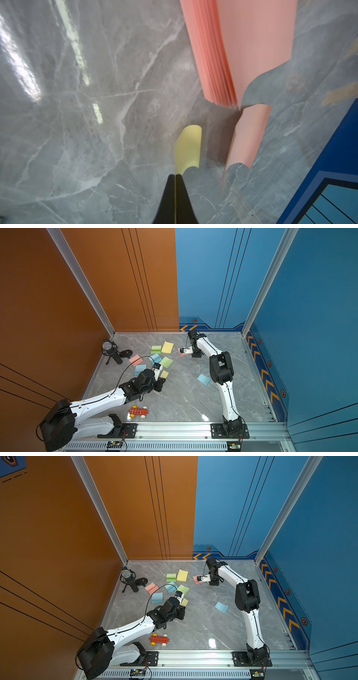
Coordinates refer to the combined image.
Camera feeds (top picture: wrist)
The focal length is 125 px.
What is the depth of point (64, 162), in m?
0.099
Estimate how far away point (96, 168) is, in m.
0.109
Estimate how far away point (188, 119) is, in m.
0.112
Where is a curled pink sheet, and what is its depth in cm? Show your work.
Position in the image: (250, 135)
Endpoints: (239, 163), (257, 104)
Apparent span = √((257 − 239)² + (163 − 104)²) = 62 px
Actual span ≈ 7.3 cm
Depth = focal length × actual span ÷ apparent span = 125 × 7.3 ÷ 62 = 14.7 cm
